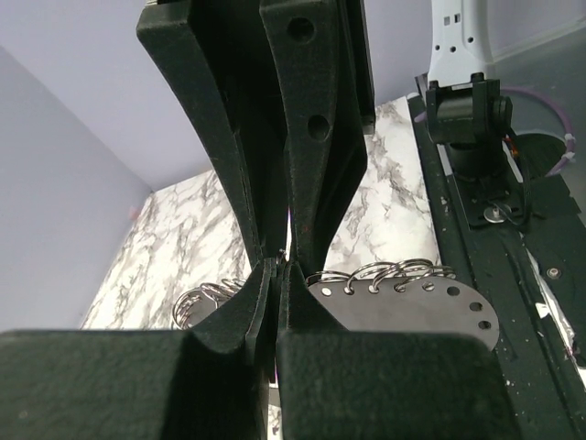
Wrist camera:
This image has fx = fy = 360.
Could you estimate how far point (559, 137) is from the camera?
47.3 cm

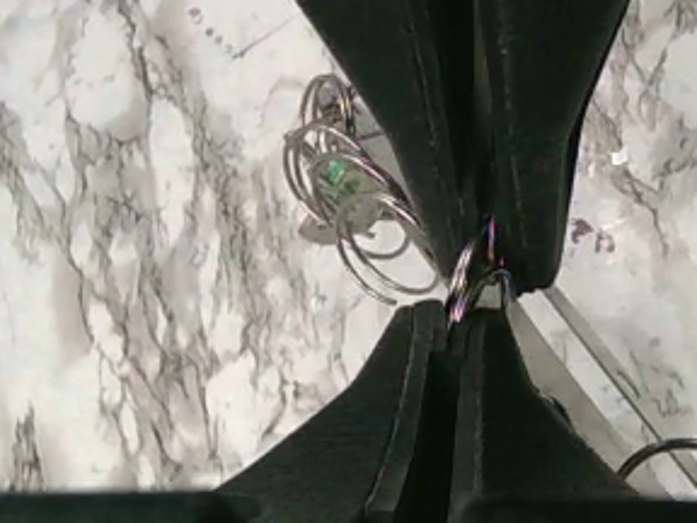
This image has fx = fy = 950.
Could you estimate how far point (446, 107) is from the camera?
12.0 cm

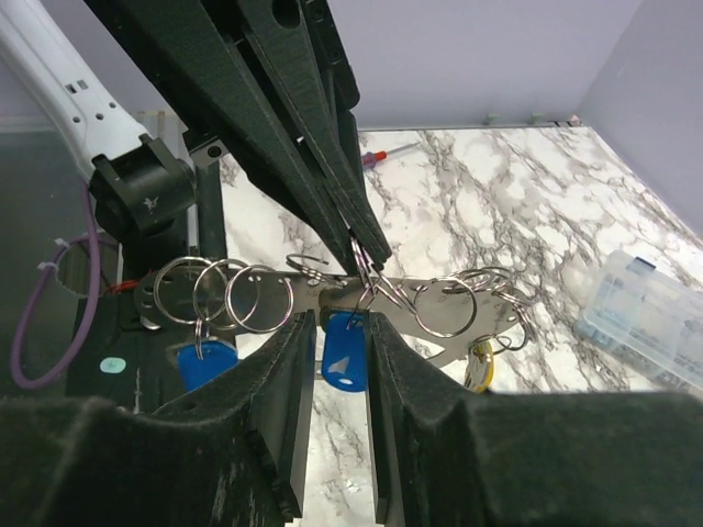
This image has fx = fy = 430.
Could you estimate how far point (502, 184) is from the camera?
68.0 cm

